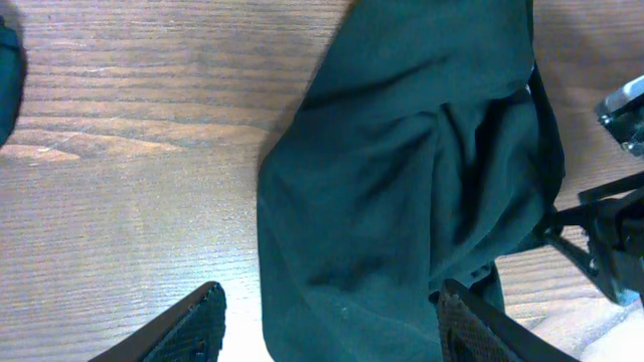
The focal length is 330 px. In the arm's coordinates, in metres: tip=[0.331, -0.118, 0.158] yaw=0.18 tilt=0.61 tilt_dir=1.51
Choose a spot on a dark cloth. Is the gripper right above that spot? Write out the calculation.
Dark cloth: pixel (413, 170)
Going straight down, the gripper lands at: (289, 253)
Gap right in the picture ≈ 0.087 m
Gap up in the picture ≈ 0.060 m
Picture right, in the arm's axes = (cos(yaw), sin(yaw)) = (cos(0.18), sin(0.18)) = (0.984, 0.179)
Picture up, in the arm's axes = (-sin(yaw), cos(yaw)) = (-0.179, 0.984)
Move = gap right · picture right + gap up · picture up = 0.087 · (0.984, 0.179) + 0.060 · (-0.179, 0.984) = (0.075, 0.075) m
Goal = tip + move = (0.331, -0.118) + (0.075, 0.075) = (0.406, -0.043) m
Length of the move = √(0.075² + 0.075²) = 0.106 m
Lined up (within 0.02 m)? 0.106 ≥ 0.02, so no
